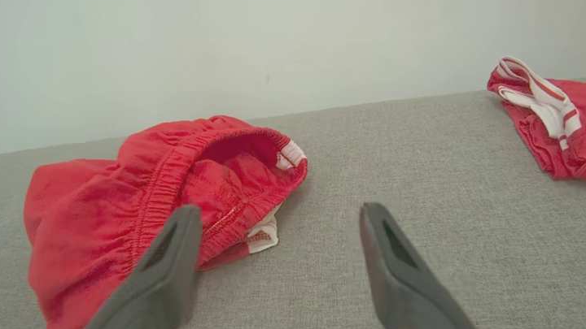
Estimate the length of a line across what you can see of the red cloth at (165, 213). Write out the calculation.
Real span ~ 18.8 cm
Edges: (31, 261), (306, 163)
Apparent span = sqrt((306 - 31)**2 + (261 - 163)**2) = 292 px
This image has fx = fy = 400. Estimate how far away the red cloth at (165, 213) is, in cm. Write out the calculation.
Distance from the camera = focal length * real span / apparent span = 400 * 18.8 / 292 = 25.8 cm
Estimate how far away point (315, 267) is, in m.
0.249
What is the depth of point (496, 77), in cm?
39.4
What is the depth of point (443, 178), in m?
0.299
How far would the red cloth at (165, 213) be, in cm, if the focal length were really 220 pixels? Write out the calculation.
Distance from the camera = focal length * real span / apparent span = 220 * 18.8 / 292 = 14.2 cm
